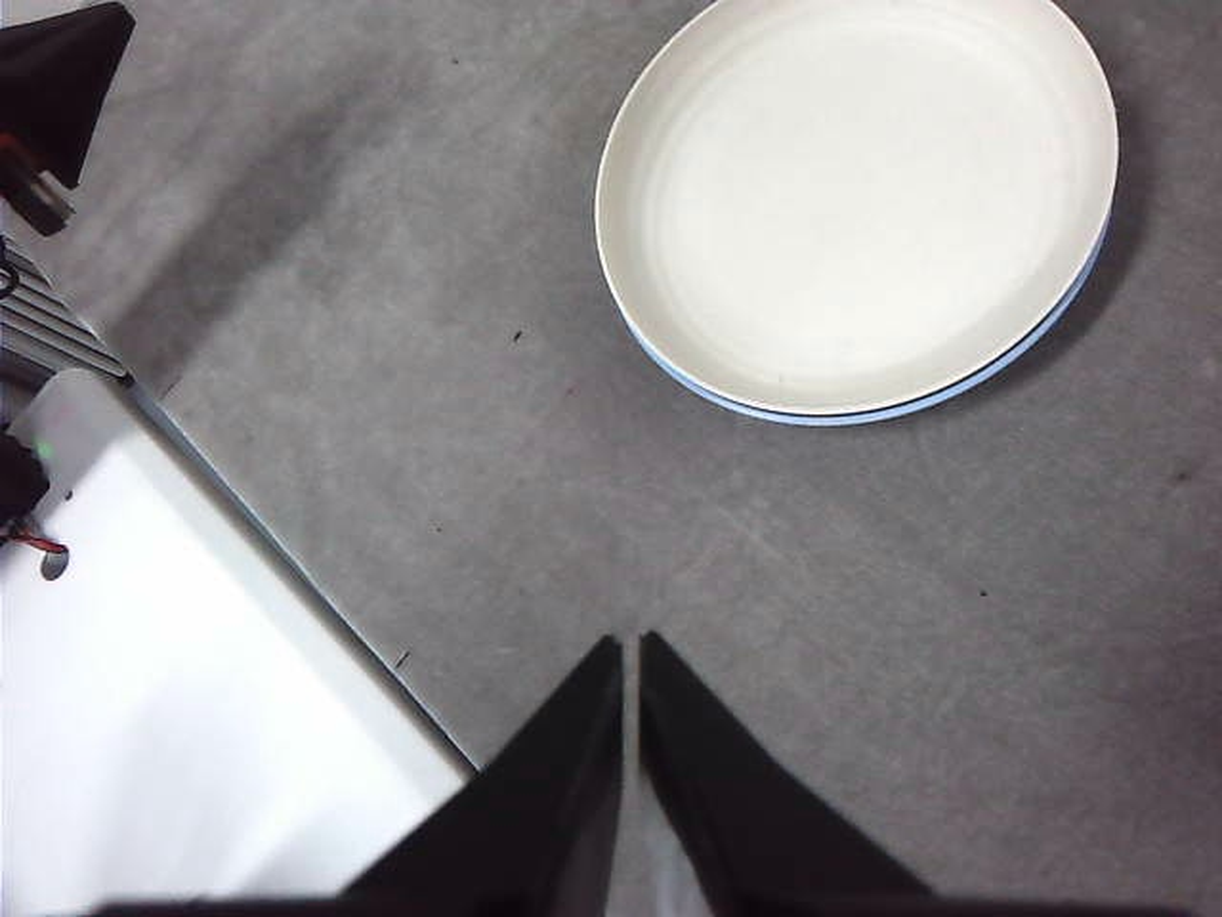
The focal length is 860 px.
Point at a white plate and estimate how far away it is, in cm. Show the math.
Position in the image: (856, 201)
Endpoints: (594, 213), (1110, 213)
Size in the image = 1110 − 594 = 516 px
True size ≈ 19.9 cm
Depth = focal length × true size / size in the image = 860 × 19.9 / 516 = 33.2 cm
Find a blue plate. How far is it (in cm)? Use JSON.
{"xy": [900, 409], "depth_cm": 32.0}
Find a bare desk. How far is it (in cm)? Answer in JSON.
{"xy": [380, 304], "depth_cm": 44.5}
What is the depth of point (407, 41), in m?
0.498
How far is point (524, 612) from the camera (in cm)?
36.7
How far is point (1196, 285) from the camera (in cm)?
31.8
